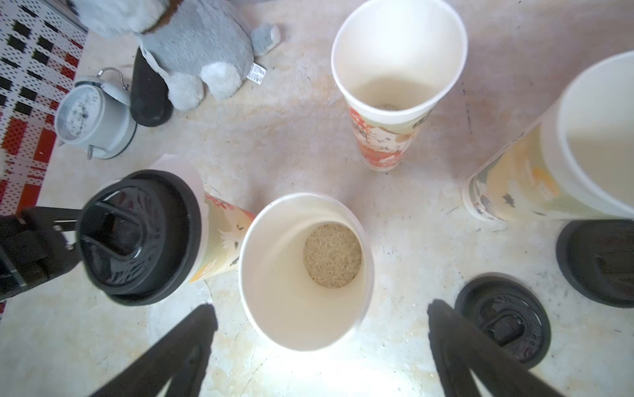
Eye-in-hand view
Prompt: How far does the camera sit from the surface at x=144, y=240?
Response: 147 mm

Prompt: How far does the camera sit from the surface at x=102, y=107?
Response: 371 mm

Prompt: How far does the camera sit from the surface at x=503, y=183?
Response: 188 mm

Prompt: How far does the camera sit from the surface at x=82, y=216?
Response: 152 mm

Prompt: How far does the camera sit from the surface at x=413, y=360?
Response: 262 mm

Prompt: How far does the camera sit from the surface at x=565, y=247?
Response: 247 mm

